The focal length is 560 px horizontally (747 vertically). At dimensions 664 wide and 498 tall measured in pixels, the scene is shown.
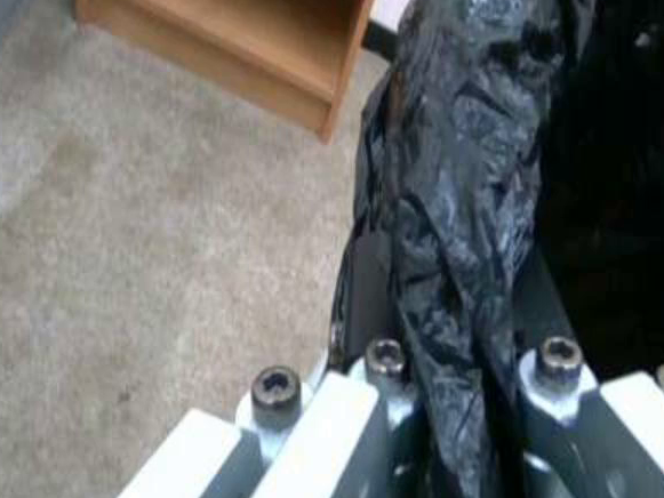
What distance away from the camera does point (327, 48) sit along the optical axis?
3.010 feet

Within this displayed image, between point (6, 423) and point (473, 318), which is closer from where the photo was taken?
point (473, 318)

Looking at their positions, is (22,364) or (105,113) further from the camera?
(105,113)

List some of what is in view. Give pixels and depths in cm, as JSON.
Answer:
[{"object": "black liner", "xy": [461, 274], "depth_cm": 9.7}]

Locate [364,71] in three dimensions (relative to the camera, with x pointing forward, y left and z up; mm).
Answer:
(1078, -66, 260)

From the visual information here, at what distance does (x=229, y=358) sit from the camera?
1.954 ft

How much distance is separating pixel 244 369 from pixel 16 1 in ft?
1.679

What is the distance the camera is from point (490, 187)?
0.103 metres

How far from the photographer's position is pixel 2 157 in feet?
2.100

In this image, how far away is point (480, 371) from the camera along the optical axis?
93 mm

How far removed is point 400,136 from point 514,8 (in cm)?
3.3

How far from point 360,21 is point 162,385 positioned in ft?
1.520

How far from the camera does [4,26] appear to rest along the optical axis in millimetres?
762

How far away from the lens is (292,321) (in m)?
0.655

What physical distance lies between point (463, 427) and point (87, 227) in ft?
1.995

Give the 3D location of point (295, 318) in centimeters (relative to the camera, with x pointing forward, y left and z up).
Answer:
(65.9, 3.9, -5.9)

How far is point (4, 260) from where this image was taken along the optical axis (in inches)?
22.44

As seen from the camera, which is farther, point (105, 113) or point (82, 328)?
point (105, 113)
